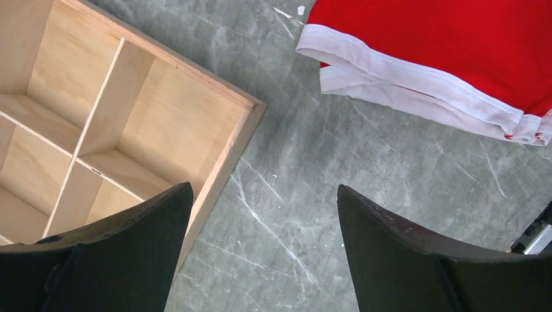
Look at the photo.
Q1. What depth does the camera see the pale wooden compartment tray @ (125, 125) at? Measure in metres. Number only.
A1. 0.268

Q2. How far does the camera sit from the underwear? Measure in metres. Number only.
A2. 0.208

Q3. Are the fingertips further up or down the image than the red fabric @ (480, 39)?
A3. down

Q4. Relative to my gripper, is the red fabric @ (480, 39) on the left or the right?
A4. right

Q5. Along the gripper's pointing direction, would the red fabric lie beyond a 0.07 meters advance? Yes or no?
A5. yes

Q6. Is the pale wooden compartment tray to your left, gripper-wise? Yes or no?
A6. yes

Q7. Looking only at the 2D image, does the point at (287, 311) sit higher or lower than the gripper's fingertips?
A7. lower

